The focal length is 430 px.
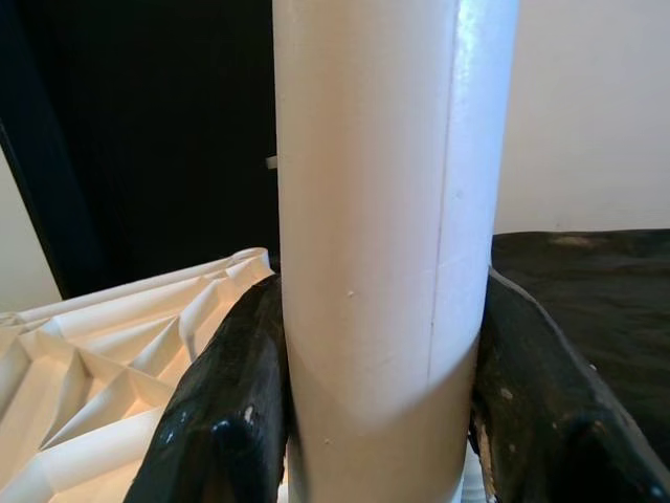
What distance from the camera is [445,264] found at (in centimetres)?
6.0

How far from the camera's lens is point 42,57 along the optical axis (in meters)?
0.80

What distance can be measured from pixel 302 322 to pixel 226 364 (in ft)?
0.04

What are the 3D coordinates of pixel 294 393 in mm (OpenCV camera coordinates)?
(-7, 25, 72)

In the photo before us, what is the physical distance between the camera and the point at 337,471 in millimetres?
70

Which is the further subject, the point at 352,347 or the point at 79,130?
the point at 79,130

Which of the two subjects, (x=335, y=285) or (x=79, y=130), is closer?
(x=335, y=285)

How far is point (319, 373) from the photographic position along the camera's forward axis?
6.6 centimetres

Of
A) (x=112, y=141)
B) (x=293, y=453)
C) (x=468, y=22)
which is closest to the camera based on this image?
(x=468, y=22)

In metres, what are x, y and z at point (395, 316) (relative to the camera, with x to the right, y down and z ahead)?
(0.009, 0.010, 0.061)

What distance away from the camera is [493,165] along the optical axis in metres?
0.06

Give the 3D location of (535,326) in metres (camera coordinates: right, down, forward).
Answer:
(0.030, 0.012, 0.064)

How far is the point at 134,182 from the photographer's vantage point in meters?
0.84

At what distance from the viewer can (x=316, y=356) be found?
66 millimetres

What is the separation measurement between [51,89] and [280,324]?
965 millimetres

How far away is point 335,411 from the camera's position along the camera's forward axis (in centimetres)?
6.7

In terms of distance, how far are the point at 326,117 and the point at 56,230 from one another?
3.026 ft

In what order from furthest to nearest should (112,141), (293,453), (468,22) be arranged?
1. (112,141)
2. (293,453)
3. (468,22)

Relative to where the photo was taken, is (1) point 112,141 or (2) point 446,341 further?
(1) point 112,141

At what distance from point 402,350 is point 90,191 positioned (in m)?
0.95

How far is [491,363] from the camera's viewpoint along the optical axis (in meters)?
0.07

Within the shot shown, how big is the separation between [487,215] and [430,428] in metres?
0.03
